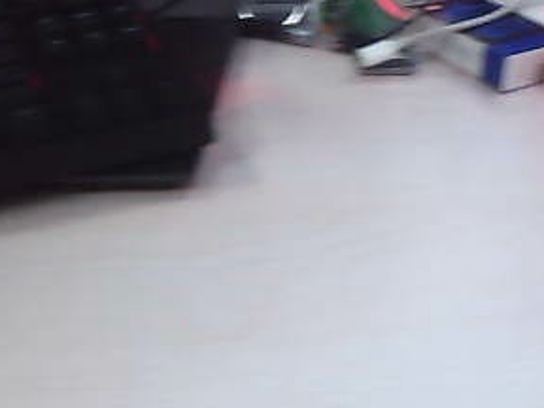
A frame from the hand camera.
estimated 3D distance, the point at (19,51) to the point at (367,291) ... 215 mm
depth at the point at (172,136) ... 412 mm
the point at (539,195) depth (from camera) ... 408 mm
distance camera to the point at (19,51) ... 439 mm
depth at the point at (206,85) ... 501 mm
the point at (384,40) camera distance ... 529 mm
